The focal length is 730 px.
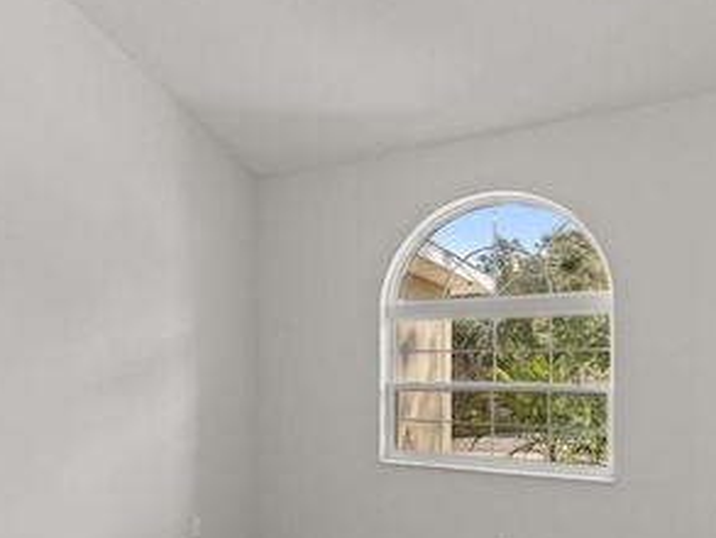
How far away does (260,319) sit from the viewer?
14.7 ft

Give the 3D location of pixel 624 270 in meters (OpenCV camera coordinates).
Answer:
(1.18, 0.03, 3.57)

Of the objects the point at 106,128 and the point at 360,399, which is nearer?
the point at 106,128

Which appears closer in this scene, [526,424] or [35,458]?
[35,458]

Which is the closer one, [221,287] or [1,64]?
[1,64]

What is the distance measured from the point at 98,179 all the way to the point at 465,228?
1923mm

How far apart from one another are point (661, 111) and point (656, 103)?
4cm

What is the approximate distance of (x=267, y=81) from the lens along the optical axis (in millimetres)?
3671

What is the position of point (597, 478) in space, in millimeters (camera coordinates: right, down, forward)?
(1093, 985, 3493)

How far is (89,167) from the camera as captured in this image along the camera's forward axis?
10.9 feet

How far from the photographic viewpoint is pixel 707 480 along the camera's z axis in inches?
129

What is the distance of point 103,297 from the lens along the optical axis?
10.9 ft

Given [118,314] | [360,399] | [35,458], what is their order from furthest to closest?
[360,399] → [118,314] → [35,458]

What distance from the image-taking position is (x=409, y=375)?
4159 mm

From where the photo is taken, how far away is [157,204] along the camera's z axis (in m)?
3.75

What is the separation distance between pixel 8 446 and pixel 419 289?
2.34 metres

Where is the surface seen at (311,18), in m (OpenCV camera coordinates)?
(-0.22, -1.03, 3.22)

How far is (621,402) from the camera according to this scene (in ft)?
11.4

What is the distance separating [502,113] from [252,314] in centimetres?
179

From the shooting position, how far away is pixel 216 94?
3828 millimetres

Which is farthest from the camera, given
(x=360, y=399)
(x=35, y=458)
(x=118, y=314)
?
(x=360, y=399)

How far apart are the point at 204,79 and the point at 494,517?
8.64ft

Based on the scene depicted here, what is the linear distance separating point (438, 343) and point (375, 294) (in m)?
0.44
